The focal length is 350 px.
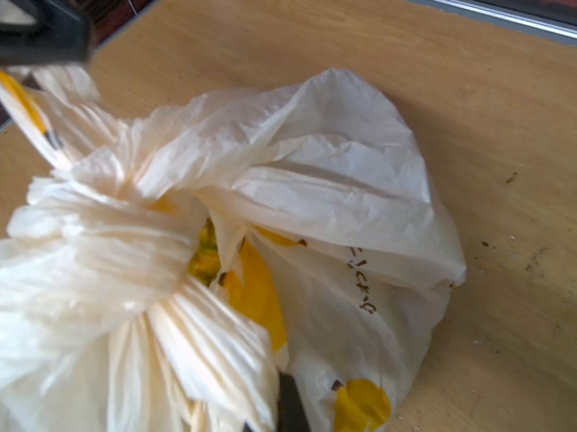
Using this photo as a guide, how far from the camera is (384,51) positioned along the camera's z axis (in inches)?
16.84

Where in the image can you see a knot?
[105,234]

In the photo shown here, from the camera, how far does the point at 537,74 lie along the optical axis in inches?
14.95

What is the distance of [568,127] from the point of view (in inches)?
13.57

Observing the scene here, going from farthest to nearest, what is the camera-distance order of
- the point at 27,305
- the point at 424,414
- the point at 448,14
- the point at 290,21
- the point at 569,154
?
the point at 290,21 → the point at 448,14 → the point at 569,154 → the point at 424,414 → the point at 27,305

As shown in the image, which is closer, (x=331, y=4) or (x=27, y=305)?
(x=27, y=305)

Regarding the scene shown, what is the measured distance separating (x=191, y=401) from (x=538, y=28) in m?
0.508

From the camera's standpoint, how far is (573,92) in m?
0.363

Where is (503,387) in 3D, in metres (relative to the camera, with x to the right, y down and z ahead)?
(0.147, 0.110, 0.258)

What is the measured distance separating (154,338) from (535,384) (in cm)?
27.2

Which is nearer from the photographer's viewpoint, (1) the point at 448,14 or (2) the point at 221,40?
(1) the point at 448,14

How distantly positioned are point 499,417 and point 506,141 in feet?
0.740

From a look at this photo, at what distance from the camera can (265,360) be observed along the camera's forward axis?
0.084 metres

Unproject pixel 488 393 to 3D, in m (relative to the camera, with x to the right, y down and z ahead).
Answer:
(0.137, 0.114, 0.257)

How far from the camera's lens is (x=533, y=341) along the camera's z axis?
0.880ft

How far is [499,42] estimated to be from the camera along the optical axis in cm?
40.8

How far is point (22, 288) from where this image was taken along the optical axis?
0.077 metres

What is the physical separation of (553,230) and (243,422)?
0.319 meters
